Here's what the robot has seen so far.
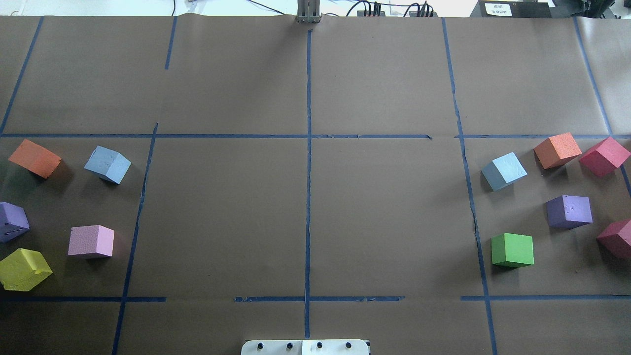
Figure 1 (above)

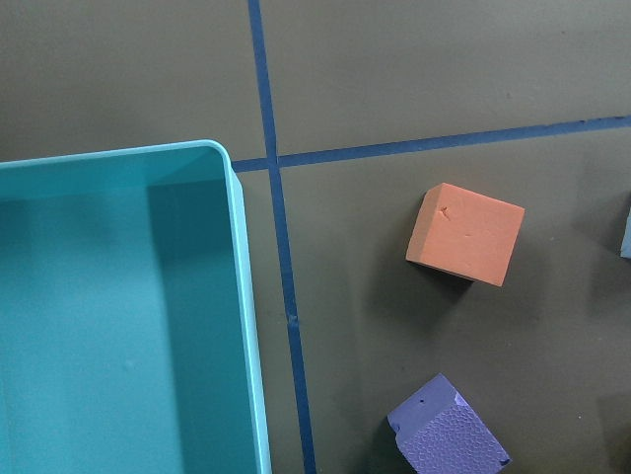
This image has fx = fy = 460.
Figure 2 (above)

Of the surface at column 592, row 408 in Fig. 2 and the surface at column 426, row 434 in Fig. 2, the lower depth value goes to the surface at column 426, row 434 in Fig. 2.
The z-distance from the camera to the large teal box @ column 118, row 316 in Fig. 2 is 0.388 m.
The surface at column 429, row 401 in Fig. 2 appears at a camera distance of 0.361 m.
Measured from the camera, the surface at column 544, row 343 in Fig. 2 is 0.392 m away.
